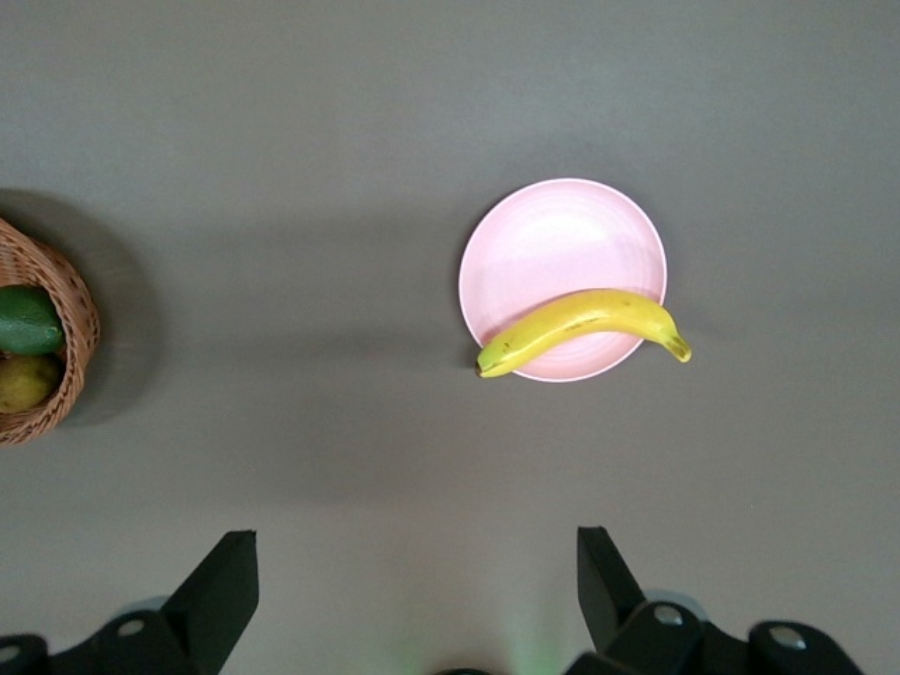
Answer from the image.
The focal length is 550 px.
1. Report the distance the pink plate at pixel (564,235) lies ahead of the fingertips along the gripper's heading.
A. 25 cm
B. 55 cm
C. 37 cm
C
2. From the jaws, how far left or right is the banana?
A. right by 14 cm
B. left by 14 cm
A
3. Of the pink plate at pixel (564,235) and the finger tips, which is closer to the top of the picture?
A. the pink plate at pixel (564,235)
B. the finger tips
A
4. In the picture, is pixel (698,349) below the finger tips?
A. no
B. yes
A
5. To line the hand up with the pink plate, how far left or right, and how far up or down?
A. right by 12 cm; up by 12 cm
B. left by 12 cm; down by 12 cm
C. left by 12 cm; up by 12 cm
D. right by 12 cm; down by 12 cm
A
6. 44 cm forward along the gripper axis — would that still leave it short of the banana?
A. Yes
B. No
B
